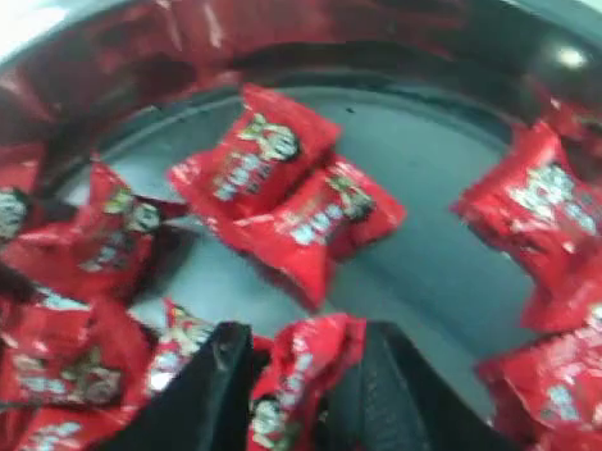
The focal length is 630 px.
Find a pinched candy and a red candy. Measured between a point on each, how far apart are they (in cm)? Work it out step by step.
Pinched candy: at (529, 206), depth ≈ 16.3 cm
Red candy: at (338, 212), depth ≈ 15.6 cm
Offset in the image plane ≈ 4.9 cm
Depth offset = 16.3 - 15.6 = 0.7 cm
Total distance = √(offset in the image plane² + depth offset²) = √(4.9² + 0.7²) = 4.9 cm
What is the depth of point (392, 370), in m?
0.096
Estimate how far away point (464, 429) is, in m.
0.081
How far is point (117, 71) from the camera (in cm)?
15.8
